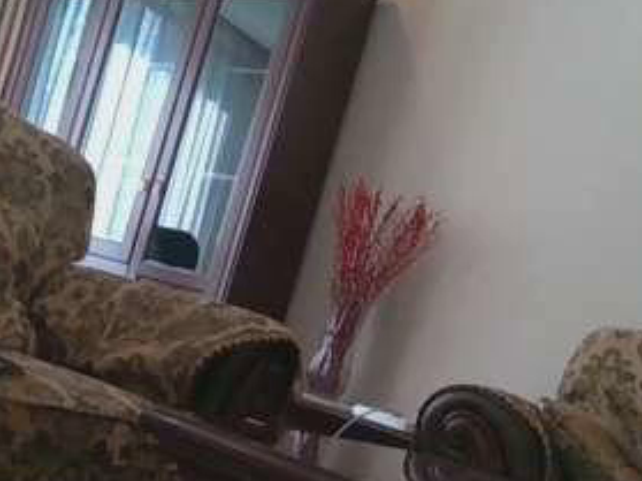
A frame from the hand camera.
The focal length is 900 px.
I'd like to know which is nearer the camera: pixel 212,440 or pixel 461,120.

Pixel 212,440, it seems.

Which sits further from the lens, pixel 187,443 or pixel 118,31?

Pixel 118,31, by depth.

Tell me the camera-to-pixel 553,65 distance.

Approximately 3.20 meters.

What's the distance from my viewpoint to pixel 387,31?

Pixel 387,31 sits about 3.56 meters away.

